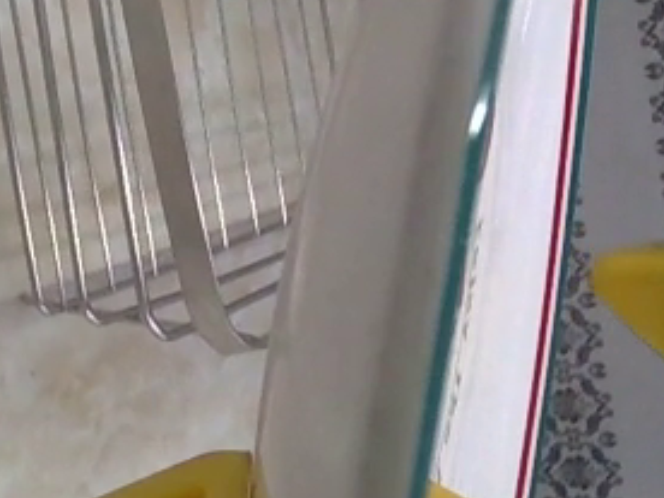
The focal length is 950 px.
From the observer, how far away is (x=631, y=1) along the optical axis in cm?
72.7

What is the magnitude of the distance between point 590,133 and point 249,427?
0.403 m

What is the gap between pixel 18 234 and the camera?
36.3cm

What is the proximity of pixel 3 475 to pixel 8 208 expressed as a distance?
0.325ft

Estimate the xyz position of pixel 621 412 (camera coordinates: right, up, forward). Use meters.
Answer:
(0.235, -0.132, 0.802)

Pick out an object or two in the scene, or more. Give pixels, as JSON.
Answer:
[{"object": "rack", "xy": [119, 56]}]

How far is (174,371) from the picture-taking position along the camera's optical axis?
0.449 meters

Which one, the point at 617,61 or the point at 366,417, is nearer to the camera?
the point at 366,417

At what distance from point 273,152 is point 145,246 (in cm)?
12.5

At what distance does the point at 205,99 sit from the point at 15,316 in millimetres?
173

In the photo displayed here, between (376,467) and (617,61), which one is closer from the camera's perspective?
(376,467)

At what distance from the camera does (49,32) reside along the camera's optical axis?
0.384m

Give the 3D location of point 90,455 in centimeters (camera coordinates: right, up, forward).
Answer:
(-10.0, -8.5, 39.3)

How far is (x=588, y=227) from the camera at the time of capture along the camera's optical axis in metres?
0.779

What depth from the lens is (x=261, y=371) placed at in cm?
51.7

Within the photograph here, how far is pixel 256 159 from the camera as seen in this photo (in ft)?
1.738

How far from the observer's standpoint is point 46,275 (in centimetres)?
37.6
